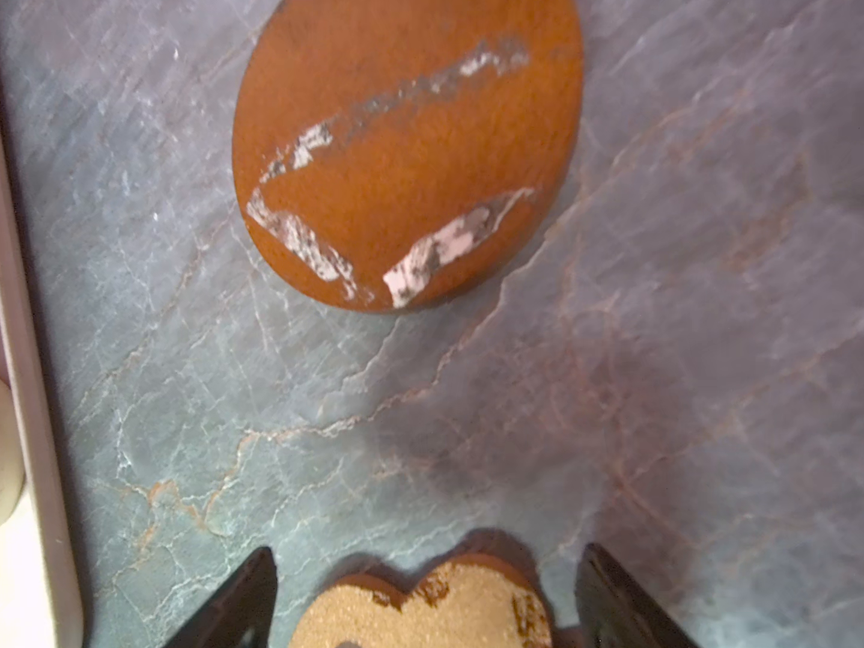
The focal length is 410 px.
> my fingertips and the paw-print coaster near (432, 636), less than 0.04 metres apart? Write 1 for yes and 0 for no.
1
